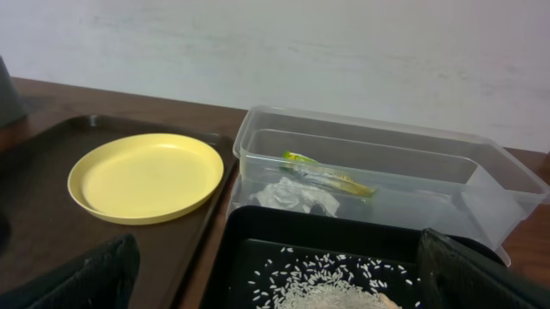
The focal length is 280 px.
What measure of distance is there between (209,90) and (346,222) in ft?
1.404

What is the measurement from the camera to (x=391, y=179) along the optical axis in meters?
0.298

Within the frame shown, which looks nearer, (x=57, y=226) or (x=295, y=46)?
(x=57, y=226)

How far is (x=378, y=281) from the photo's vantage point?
0.922 feet

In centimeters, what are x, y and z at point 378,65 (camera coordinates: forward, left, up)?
(53.9, -19.7, 17.0)

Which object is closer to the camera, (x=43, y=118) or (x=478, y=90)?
(x=43, y=118)

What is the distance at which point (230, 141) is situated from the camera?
0.469m

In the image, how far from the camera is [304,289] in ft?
0.876

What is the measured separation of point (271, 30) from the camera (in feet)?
1.727

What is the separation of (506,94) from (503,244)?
13.24 inches

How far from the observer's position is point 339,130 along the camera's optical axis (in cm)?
37.7

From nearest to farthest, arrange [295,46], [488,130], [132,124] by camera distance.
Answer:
[132,124] → [295,46] → [488,130]

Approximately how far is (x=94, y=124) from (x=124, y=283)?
474mm

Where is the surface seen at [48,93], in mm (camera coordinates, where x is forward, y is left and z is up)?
(577, 473, 127)

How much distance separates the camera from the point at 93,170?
0.367 m

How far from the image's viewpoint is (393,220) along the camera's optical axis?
0.339 metres

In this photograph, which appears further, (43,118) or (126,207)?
(43,118)

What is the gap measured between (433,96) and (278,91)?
30.9cm

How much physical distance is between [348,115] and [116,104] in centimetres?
47.8

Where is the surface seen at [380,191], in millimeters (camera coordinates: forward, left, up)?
(312, -116, -41)

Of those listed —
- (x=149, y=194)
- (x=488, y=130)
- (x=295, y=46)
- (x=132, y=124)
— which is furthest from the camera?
(x=488, y=130)

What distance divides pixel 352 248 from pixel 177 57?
0.488 meters

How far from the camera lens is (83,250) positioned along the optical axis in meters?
0.275
